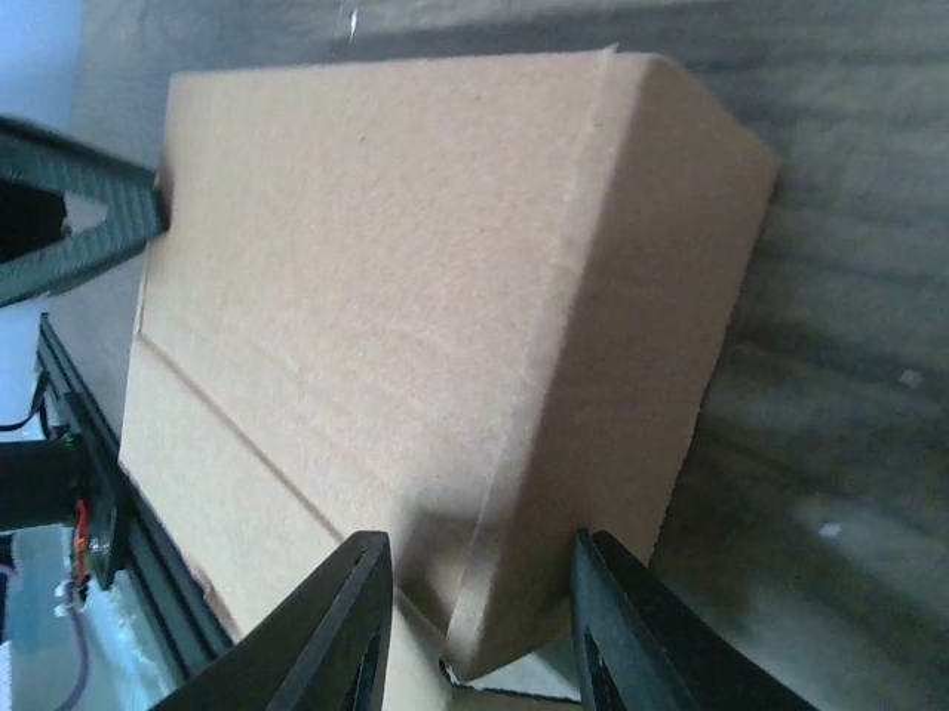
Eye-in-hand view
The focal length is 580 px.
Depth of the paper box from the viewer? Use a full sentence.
The camera's distance to the paper box comes out to 3.6 inches.

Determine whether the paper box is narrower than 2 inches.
No

